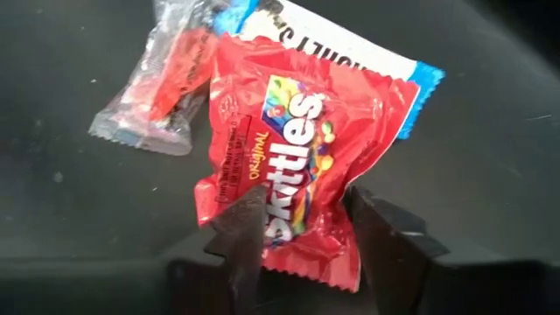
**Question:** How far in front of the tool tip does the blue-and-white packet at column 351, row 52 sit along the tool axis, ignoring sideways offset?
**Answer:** ~1.2 centimeters

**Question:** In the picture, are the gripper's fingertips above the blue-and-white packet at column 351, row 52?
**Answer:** no

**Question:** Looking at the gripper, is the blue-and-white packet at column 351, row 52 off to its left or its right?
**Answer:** right

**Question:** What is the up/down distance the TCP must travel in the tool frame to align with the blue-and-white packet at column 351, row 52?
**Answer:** 5.5 centimeters up

